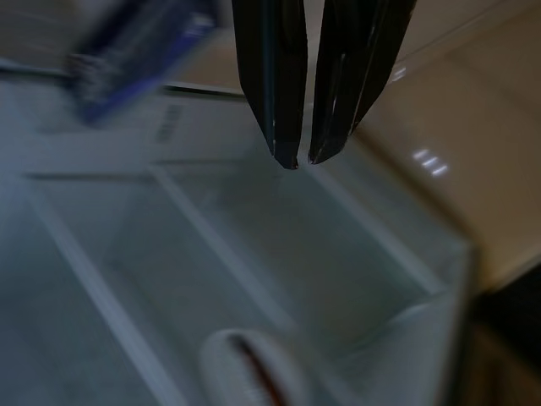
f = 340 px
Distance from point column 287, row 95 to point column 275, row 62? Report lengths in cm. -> 0.8
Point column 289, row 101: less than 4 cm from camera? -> no
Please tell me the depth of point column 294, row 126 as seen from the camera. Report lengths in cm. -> 8.0
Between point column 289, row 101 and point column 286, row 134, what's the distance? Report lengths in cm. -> 1.0
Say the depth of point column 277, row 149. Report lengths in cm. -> 8.6
